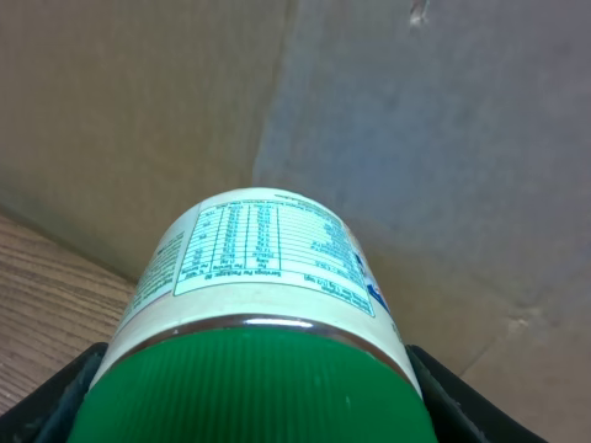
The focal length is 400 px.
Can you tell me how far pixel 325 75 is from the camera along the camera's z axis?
158 mm

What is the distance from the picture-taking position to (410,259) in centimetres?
19.3

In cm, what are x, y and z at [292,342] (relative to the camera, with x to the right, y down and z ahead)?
(-0.1, 1.9, 6.4)

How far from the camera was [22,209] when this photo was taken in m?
0.30

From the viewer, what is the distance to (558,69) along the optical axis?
5.16 inches

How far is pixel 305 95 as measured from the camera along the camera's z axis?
0.543 ft

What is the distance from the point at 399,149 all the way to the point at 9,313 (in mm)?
256

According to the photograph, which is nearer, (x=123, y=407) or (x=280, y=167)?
(x=123, y=407)

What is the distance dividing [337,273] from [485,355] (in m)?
0.16

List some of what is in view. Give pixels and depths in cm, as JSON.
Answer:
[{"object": "green-lidded jar", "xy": [260, 277], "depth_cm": 7.5}, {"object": "cardboard wall", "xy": [469, 148], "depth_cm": 15.5}]

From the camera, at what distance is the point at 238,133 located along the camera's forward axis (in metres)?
0.19

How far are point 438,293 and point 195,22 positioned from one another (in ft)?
0.54

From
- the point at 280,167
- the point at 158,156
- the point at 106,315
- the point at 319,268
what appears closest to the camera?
the point at 319,268

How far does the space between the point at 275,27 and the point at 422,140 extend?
7.3cm

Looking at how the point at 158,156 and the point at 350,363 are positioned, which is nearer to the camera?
the point at 350,363

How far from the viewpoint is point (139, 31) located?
0.573ft

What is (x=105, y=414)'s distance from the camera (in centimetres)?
6.0

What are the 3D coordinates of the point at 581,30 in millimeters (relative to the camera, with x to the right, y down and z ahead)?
(85, -57, 124)
